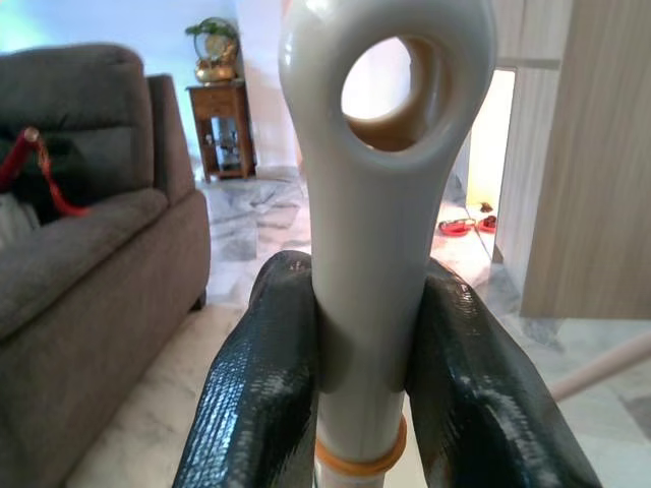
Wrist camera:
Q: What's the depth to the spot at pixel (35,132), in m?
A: Approx. 0.846 m.
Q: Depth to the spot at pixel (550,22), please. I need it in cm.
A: Approx. 112.4 cm.
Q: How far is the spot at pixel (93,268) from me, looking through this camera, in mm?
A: Approx. 883 mm.
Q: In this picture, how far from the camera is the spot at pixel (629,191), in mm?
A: Approx. 1124 mm.
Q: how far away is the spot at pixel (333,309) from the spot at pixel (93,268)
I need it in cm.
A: Approx. 95.4 cm.
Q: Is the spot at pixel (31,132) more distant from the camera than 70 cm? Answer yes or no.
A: Yes.
